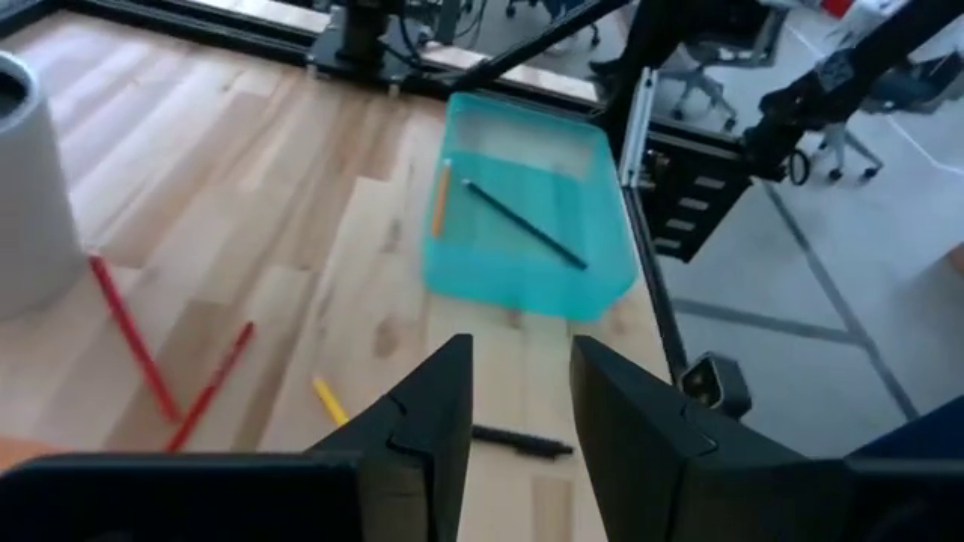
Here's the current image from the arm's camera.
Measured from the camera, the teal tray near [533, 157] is 61.2cm away.
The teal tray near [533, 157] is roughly 20.1cm across.
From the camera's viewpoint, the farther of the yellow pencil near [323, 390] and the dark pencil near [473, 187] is the dark pencil.
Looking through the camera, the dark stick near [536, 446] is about 35.2cm away.
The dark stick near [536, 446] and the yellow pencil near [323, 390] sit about 15.8cm from each other.
